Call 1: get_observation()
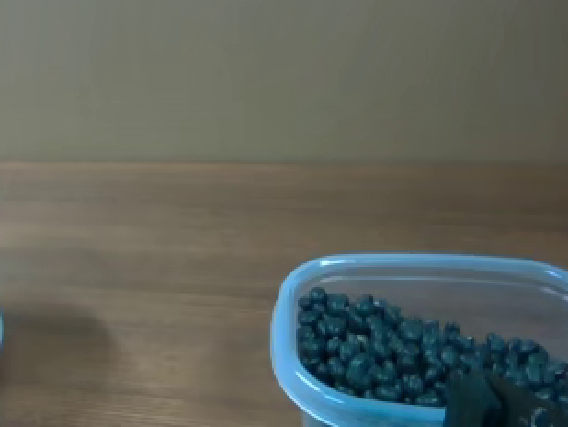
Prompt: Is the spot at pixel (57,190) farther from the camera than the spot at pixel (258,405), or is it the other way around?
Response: The spot at pixel (57,190).

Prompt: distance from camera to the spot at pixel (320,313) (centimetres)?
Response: ~30.9 cm.

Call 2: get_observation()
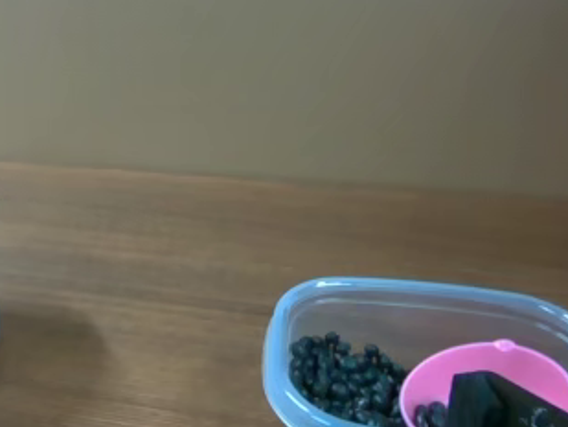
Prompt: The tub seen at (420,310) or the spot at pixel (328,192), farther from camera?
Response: The spot at pixel (328,192).

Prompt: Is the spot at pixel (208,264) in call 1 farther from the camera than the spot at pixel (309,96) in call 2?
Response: No.

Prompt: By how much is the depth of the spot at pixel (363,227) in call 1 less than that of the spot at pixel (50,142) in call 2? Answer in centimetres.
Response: 11.4 cm.

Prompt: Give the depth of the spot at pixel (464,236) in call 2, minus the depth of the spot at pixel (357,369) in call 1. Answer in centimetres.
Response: 27.7 cm.

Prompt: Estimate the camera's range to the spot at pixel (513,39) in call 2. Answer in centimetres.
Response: ~57.4 cm.

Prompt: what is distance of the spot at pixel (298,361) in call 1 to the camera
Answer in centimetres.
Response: ~26.7 cm.

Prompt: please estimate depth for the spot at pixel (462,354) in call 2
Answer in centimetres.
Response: ~31.5 cm.

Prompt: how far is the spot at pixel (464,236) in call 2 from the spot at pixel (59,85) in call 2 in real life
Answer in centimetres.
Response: ~42.3 cm.

